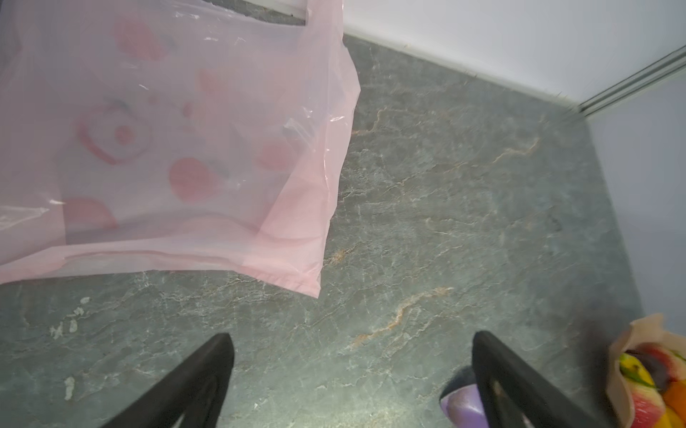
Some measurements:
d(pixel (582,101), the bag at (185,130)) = 89.8 cm
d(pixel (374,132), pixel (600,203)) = 57.8 cm
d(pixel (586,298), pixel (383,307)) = 43.6 cm
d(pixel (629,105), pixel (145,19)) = 95.5 cm
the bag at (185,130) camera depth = 29.1 cm
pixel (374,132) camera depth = 38.1 cm
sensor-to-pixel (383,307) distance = 31.9 cm
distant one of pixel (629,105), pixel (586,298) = Pixel (629,105)
